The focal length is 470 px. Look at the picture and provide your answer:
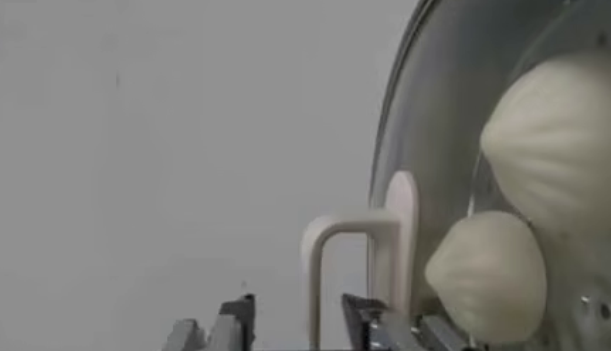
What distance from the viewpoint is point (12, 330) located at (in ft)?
1.643

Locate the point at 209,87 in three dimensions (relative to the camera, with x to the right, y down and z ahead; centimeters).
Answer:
(-10.5, -9.5, 50.4)

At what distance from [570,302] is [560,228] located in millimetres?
47

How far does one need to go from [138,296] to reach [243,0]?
1.133 ft

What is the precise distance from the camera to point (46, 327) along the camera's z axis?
0.504 meters

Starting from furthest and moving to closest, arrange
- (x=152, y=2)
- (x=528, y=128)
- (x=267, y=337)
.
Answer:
1. (x=267, y=337)
2. (x=152, y=2)
3. (x=528, y=128)

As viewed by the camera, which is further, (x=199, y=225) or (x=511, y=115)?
(x=199, y=225)

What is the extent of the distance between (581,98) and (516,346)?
0.514 ft

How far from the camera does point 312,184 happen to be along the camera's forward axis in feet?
1.708

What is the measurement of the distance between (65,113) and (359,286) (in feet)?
1.238

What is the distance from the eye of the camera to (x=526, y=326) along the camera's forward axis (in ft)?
0.820

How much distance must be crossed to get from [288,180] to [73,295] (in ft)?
0.906

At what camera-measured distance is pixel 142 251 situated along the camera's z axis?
50.8 cm

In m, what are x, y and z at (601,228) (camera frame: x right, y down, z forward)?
(0.122, 0.022, 0.197)

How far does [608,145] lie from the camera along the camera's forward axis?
0.596ft

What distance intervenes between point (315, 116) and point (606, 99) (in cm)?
35.0

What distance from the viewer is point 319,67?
0.514m

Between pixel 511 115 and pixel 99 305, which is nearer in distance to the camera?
pixel 511 115

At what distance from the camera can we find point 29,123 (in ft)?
1.611

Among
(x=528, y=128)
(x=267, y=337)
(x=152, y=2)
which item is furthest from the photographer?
(x=267, y=337)

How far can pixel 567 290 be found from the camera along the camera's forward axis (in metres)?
0.234

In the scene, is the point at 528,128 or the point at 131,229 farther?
the point at 131,229

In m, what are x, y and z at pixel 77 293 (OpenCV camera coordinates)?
(-0.258, 0.134, 0.505)
